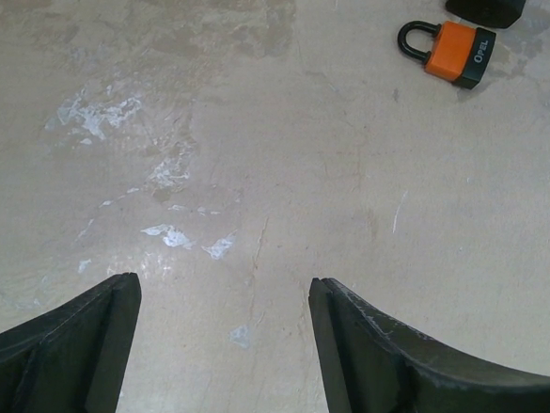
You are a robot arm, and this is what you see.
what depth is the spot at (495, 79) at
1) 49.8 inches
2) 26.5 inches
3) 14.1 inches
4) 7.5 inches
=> 3
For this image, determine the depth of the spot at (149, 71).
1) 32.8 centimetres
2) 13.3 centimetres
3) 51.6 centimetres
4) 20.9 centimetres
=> 1
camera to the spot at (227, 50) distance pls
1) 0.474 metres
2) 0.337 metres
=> 2
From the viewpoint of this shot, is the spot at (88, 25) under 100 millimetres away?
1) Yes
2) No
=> 2
